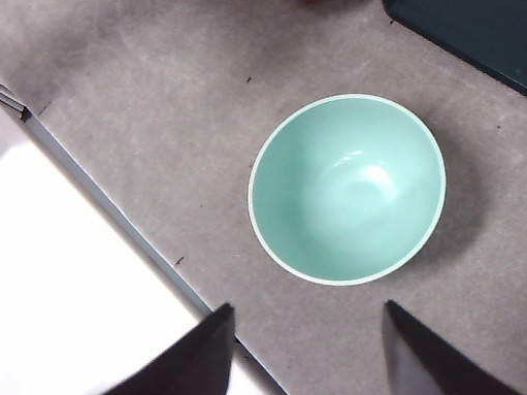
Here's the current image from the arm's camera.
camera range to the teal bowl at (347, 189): 13 inches
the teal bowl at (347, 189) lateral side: right
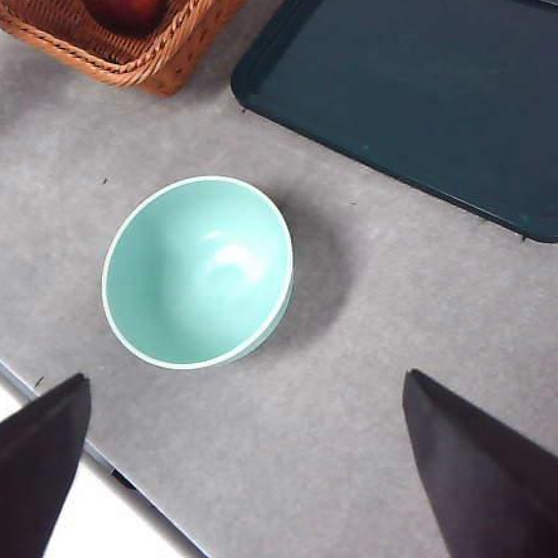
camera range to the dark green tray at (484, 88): 15 inches
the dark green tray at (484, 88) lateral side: right
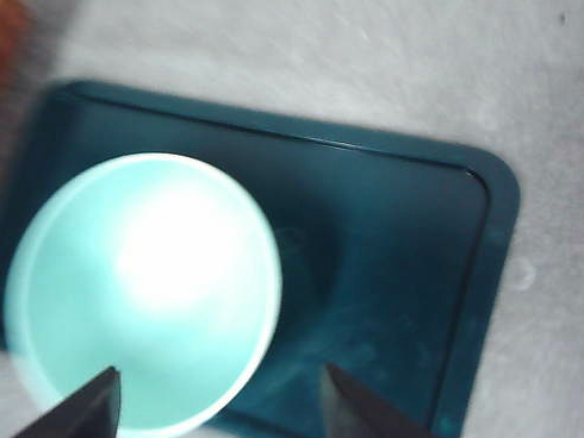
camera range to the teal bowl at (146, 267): 11 inches
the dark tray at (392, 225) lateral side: right
